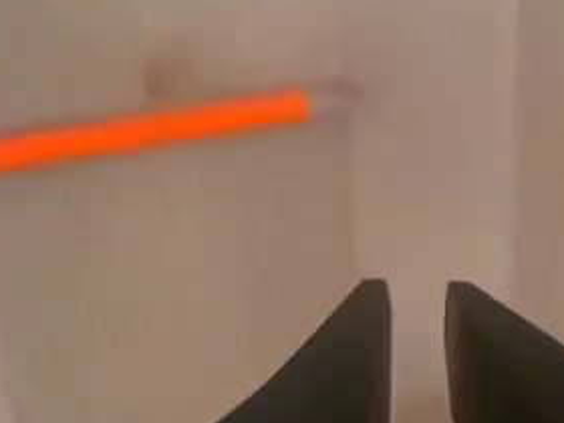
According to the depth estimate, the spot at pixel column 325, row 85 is 17.1 centimeters from the camera.
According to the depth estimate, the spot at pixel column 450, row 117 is 17.9 centimeters from the camera.
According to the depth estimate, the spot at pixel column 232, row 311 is 19.2 centimeters from the camera.
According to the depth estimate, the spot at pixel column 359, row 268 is 19.2 centimeters from the camera.
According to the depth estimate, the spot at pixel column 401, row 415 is 21.1 centimeters from the camera.
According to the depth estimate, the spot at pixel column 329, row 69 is 17.0 centimeters from the camera.
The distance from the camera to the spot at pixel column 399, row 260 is 19.3 centimeters.
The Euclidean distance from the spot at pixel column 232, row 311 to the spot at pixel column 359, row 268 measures 3.9 centimeters.
